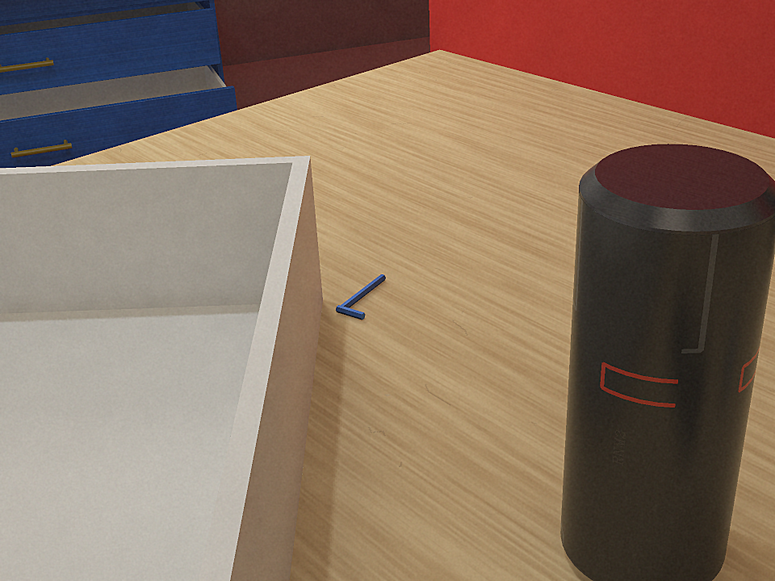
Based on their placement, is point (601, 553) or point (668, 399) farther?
point (601, 553)

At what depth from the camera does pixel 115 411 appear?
1.341 ft

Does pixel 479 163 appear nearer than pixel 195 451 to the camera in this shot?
No

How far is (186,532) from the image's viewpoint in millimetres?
345

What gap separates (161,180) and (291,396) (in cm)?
14.7

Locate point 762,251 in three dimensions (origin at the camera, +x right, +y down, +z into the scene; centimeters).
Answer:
(9.6, -1.0, 25.6)

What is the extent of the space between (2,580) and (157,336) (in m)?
0.152

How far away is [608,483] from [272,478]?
0.099 metres

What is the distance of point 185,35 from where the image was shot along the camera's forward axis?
6.985 ft

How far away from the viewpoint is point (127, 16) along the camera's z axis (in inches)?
93.30

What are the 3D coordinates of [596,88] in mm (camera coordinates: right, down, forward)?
(155, -150, 741)

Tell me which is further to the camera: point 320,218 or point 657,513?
point 320,218

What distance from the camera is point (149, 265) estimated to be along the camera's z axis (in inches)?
18.53

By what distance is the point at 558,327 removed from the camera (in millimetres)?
456

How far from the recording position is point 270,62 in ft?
10.321

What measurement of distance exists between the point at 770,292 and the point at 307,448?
238 millimetres

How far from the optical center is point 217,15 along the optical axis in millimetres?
3057

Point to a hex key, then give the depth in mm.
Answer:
[358,297], 484 mm
